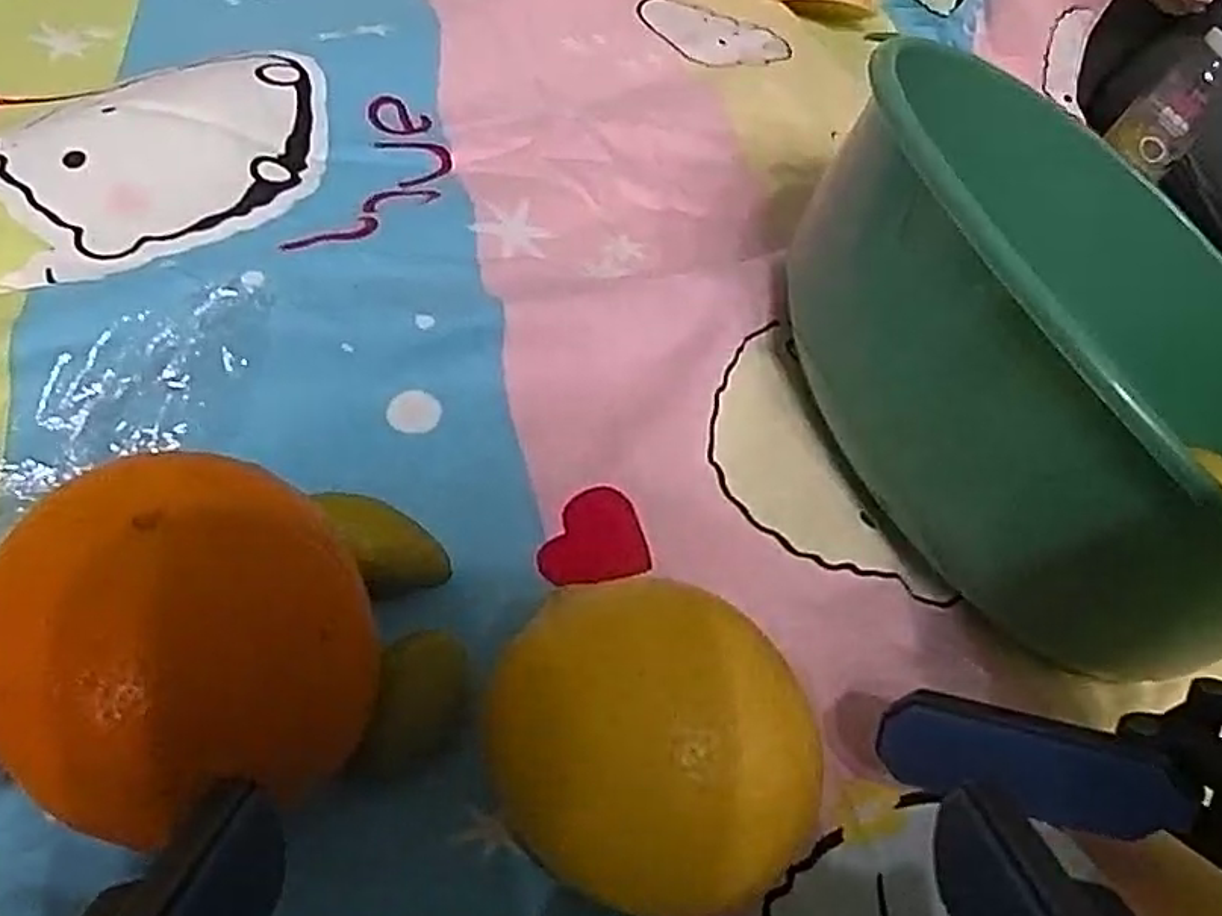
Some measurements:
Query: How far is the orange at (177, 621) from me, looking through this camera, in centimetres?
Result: Close to 11.4 cm.
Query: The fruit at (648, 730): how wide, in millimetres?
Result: Just about 56 mm.
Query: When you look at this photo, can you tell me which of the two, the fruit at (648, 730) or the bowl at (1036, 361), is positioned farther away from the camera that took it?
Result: The bowl lies farther out.
